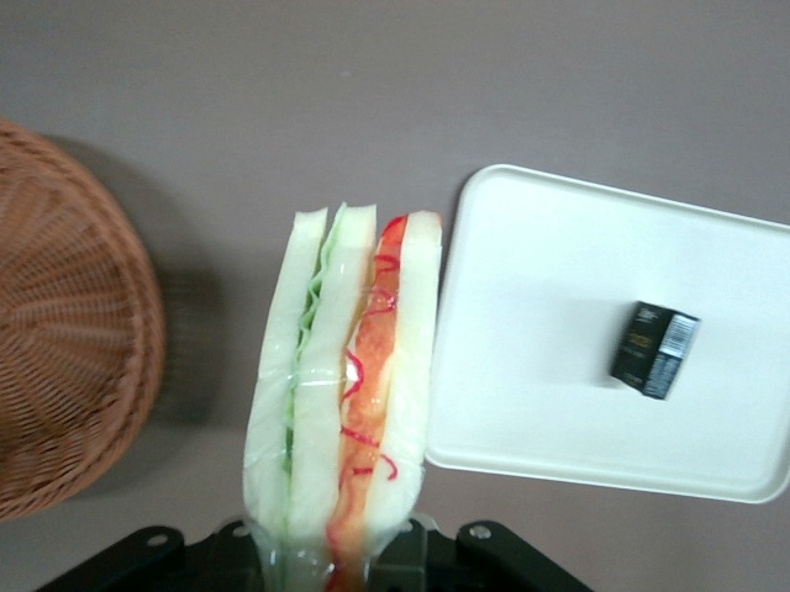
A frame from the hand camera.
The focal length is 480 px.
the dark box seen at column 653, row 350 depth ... 39 centimeters
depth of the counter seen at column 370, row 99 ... 38 centimeters
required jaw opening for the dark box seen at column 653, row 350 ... 5 centimeters
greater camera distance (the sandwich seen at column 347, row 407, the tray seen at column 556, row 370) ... the tray
